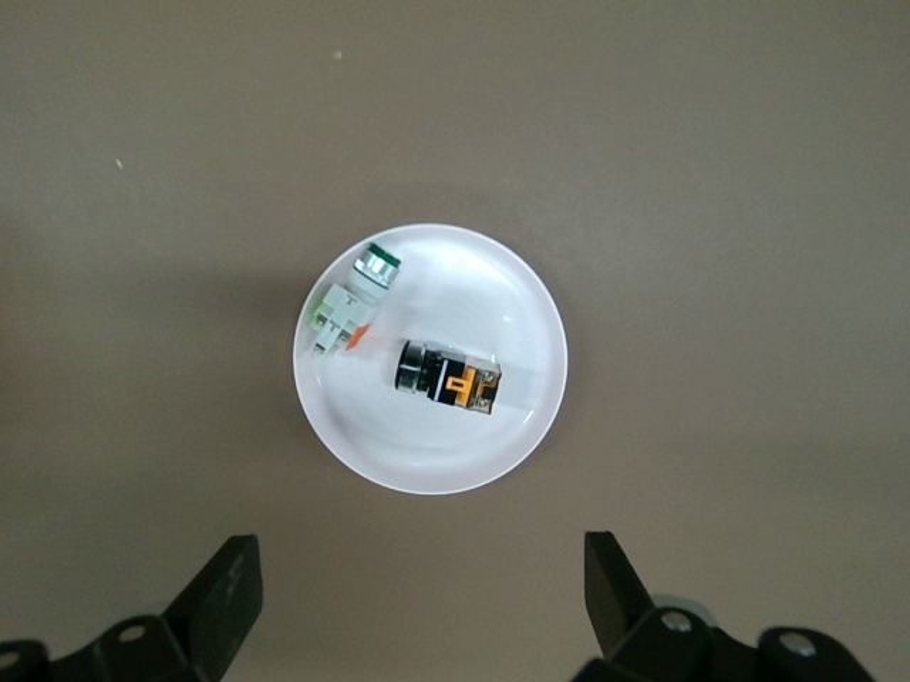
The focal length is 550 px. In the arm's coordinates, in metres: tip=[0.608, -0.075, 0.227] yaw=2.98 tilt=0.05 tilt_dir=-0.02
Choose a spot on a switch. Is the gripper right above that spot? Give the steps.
Switch: at (448, 378)
Spot straight below the gripper: (452, 399)
Error right in the picture ≈ -0.002 m
Error up in the picture ≈ 0.014 m
Picture right, in the arm's axes = (cos(yaw), sin(yaw)) = (cos(2.98), sin(2.98)) = (-0.987, 0.161)
Picture up, in the arm's axes = (-sin(yaw), cos(yaw)) = (-0.161, -0.987)
Move = error right × picture right + error up × picture up = -0.002 × (-0.987, 0.161) + 0.014 × (-0.161, -0.987) = (0.000, -0.014) m
New position = tip + move = (0.608, -0.075) + (0.000, -0.014) = (0.608, -0.089) m
Length of the move = √(0.000² + (-0.014)²) = 0.014 m
Lined up (within 0.02 m)? 0.014 < 0.02, so yes
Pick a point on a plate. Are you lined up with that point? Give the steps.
Plate: at (427, 459)
Spot straight below the gripper: (452, 399)
Error right in the picture ≈ -0.021 m
Error up in the picture ≈ -0.051 m
Picture right, in the arm's axes = (cos(yaw), sin(yaw)) = (cos(2.98), sin(2.98)) = (-0.987, 0.161)
Picture up, in the arm's axes = (-sin(yaw), cos(yaw)) = (-0.161, -0.987)
Move = error right × picture right + error up × picture up = -0.021 × (-0.987, 0.161) + (-0.051) × (-0.161, -0.987) = (0.029, 0.047) m
New position = tip + move = (0.608, -0.075) + (0.029, 0.047) = (0.637, -0.028) m
Length of the move = √(0.029² + 0.047²) = 0.055 m
Lined up (within 0.02 m)? 0.055 ≥ 0.02, so no
